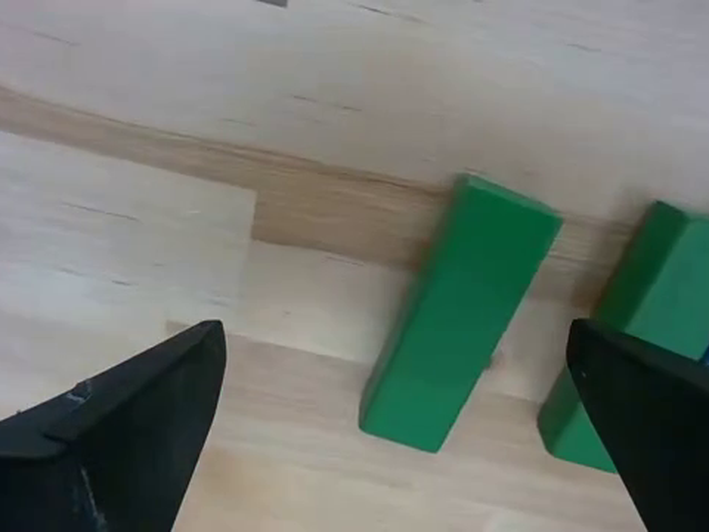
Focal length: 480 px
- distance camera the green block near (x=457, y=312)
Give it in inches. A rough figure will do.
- around 5in
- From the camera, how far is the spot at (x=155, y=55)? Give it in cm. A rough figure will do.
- around 12cm
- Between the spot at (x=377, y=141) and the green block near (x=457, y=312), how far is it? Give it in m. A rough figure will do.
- around 0.05m
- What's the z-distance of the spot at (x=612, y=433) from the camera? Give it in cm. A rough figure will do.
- around 9cm
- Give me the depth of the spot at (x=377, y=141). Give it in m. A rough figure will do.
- around 0.12m
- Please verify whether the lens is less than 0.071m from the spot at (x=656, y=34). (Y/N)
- N
